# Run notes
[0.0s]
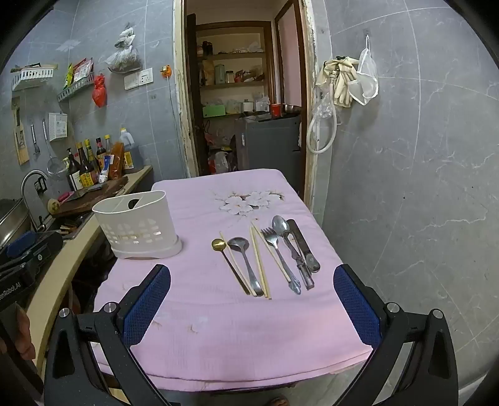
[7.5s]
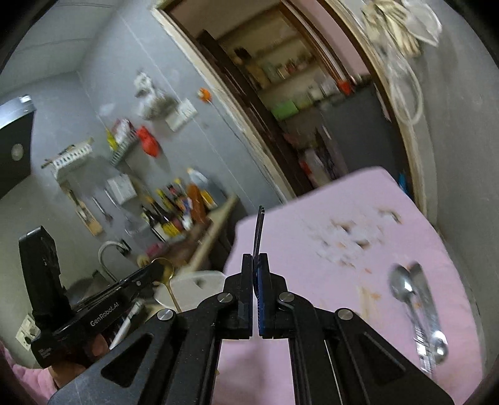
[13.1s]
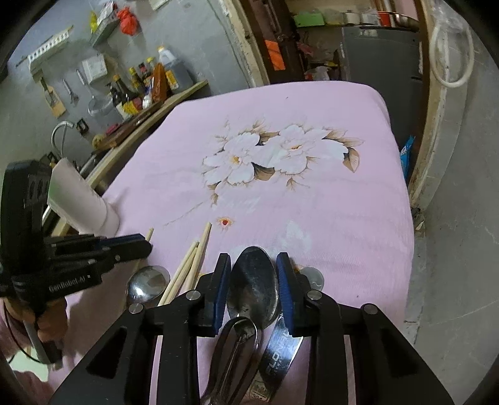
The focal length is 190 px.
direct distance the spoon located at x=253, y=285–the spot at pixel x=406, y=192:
149 mm
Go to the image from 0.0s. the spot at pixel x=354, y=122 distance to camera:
766 mm
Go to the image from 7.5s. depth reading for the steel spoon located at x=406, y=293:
173 mm
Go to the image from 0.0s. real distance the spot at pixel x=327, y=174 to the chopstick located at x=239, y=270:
1012 mm
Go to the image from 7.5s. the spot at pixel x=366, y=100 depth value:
870 mm
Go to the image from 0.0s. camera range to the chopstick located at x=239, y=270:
333 mm
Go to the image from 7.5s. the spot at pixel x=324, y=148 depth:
1658 mm
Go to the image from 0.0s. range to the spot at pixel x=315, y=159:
1085 mm
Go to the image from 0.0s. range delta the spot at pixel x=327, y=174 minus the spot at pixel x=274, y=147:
-256 mm
